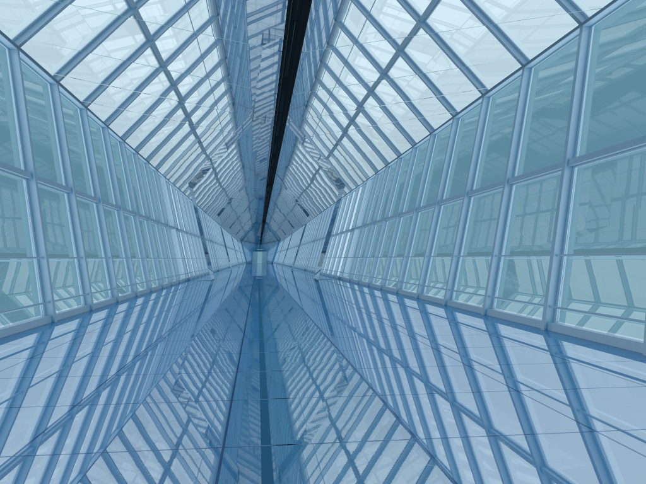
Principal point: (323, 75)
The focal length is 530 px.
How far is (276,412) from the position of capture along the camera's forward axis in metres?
3.32

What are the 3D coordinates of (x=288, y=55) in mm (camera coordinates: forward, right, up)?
(7709, -496, 288)

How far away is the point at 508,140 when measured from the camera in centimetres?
3584

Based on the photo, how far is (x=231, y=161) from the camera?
1673cm

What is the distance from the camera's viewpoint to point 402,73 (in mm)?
9241

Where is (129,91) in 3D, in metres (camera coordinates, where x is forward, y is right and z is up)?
(10.91, -3.96, -0.33)

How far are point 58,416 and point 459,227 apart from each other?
929cm

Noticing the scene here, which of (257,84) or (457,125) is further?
(457,125)

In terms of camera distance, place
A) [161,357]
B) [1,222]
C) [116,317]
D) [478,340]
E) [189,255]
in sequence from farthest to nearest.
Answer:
[1,222] → [189,255] → [116,317] → [478,340] → [161,357]

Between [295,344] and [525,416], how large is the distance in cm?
327

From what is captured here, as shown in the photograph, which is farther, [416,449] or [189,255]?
[189,255]

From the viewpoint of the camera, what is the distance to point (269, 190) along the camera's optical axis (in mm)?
22792

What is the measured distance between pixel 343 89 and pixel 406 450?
276 inches

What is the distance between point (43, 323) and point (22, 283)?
20197mm

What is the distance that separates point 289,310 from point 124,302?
4238mm

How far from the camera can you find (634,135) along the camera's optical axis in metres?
41.7

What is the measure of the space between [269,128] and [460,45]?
489cm

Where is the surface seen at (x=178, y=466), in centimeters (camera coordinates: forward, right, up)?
(247, -67, -181)

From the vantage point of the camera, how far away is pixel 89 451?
2660mm

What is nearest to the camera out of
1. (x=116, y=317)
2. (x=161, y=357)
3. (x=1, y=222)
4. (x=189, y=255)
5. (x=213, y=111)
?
(x=161, y=357)

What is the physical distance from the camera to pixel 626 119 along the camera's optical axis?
42128mm

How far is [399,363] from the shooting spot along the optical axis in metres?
4.82
